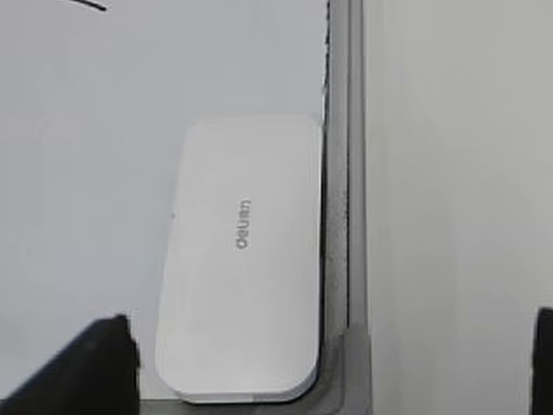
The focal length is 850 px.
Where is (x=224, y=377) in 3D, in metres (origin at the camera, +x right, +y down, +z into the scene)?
(-0.019, 0.062, 0.314)

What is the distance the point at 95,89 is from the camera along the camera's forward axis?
43.5 centimetres

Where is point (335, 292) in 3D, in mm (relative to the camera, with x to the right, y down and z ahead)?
(25, 35, 354)

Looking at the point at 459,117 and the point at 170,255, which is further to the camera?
the point at 459,117

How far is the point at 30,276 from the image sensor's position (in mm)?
377

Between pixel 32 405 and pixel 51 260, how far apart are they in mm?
295

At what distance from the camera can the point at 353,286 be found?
358mm

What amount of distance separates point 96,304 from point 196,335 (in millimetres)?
63

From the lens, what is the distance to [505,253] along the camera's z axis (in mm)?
370

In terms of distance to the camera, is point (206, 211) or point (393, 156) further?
point (393, 156)

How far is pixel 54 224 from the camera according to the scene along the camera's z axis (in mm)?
391

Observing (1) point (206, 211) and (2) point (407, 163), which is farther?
(2) point (407, 163)

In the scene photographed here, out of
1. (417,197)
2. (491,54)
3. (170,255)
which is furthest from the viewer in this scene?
(491,54)

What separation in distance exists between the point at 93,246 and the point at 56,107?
0.087m

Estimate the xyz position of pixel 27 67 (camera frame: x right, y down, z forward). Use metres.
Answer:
(-0.127, -0.072, 0.448)

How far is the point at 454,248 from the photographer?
37.3 cm

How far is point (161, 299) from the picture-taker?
334 mm

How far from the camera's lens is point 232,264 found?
1.111 feet

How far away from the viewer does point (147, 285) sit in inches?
14.54

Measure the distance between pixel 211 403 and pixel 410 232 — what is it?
0.383ft

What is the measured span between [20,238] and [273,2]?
7.07 inches

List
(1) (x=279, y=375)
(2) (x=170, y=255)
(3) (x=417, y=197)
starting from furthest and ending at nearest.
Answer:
(3) (x=417, y=197) > (2) (x=170, y=255) > (1) (x=279, y=375)

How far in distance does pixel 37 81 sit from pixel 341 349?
0.215 metres
